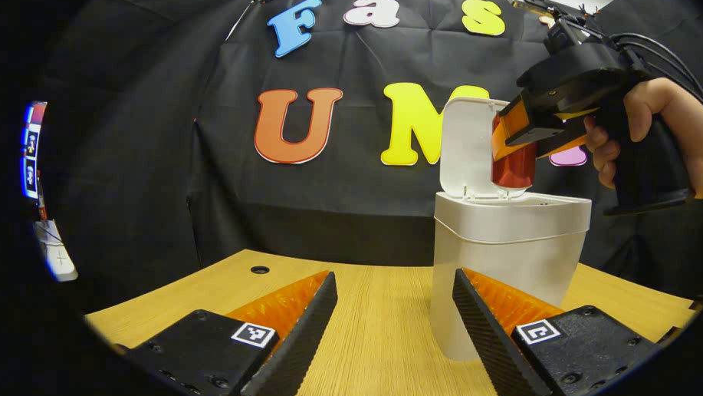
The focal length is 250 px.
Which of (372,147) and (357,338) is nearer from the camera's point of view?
(357,338)

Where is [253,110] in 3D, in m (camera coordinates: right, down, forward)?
(-0.343, -0.318, 0.731)

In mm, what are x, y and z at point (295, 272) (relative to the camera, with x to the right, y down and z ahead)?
(-148, 215, 589)

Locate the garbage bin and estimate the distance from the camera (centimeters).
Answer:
(507, 259), 20.5 centimeters

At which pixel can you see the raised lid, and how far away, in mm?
(464, 148), 370 mm

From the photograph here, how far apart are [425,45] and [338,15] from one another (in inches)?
14.48

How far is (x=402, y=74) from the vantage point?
66.8cm

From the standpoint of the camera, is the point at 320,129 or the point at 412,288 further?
the point at 320,129

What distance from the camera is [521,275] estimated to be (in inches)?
8.08

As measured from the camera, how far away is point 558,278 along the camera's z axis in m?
0.203

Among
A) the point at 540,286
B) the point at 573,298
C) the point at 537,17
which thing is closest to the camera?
the point at 540,286

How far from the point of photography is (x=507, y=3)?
0.562 metres

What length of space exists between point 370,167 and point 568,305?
2.125 ft

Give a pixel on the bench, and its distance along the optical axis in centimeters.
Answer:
(378, 337), 34.0 centimeters

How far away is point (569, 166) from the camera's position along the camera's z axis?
1.883ft

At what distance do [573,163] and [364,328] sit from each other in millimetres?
828

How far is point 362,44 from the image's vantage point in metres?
0.678

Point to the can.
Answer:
[514,163]

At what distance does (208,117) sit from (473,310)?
0.895 meters

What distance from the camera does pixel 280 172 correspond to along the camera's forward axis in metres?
0.724

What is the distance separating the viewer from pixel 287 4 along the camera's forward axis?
695 mm
